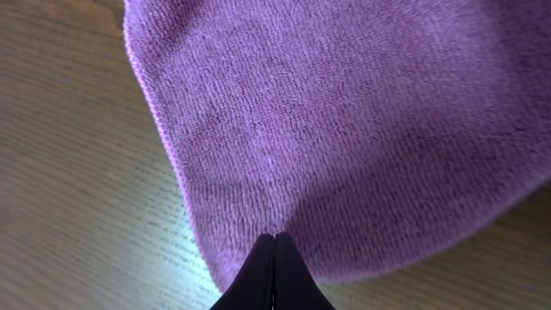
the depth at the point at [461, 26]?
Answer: 9.6 centimetres
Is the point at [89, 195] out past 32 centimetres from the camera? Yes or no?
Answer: no
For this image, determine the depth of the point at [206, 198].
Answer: 11.8 centimetres
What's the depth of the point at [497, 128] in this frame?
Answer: 9.5 centimetres
